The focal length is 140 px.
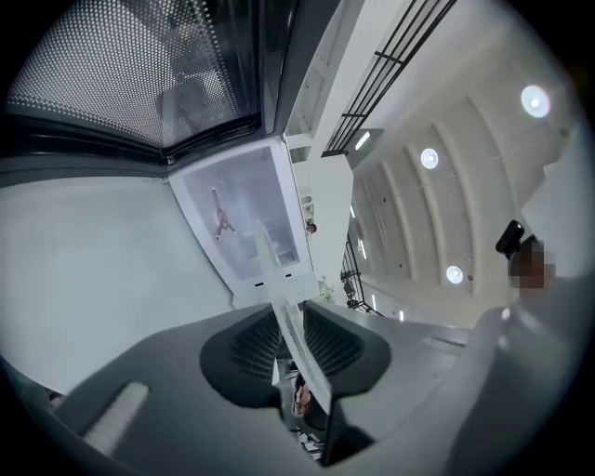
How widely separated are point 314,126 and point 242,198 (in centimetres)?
304.6

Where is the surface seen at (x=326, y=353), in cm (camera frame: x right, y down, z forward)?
(2.2, 8.0, 7.8)

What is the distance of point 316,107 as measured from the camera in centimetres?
204.2

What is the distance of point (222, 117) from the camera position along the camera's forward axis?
0.425 ft

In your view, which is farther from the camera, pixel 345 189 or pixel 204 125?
pixel 345 189

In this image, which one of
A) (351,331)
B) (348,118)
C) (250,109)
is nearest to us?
(351,331)

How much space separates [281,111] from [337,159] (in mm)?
3849

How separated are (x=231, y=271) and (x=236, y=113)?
32.3 centimetres

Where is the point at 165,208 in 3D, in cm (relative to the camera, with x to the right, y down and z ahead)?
(-24.2, -5.3, 20.5)

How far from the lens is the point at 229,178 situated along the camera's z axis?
9.62 inches

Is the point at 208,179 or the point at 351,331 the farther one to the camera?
the point at 208,179

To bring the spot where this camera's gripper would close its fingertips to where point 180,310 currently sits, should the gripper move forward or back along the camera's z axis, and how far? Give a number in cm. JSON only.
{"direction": "forward", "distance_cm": 6.8}

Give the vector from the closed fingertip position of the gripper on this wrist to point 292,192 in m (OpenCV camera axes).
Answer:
(-0.012, -0.141, 0.161)

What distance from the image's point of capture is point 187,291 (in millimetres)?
210

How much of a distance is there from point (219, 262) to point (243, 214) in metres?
0.13

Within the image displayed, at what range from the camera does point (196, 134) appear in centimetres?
14.3

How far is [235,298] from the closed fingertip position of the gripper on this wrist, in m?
0.32

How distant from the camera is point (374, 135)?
2875 millimetres

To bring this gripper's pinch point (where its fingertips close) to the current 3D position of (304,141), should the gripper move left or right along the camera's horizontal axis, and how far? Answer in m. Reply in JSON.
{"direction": "right", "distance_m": 0.210}

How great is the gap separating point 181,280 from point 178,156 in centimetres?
20.6

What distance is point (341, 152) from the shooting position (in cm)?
335.2

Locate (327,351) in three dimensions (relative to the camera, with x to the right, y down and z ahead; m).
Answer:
(0.022, 0.078, 0.078)

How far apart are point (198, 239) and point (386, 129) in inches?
171.45

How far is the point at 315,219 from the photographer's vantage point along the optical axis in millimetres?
3185

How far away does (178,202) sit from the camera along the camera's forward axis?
0.764 ft

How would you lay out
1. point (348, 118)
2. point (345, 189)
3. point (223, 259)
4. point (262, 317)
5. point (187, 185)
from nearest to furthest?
point (262, 317) < point (187, 185) < point (223, 259) < point (348, 118) < point (345, 189)

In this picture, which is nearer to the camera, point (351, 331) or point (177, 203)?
point (351, 331)
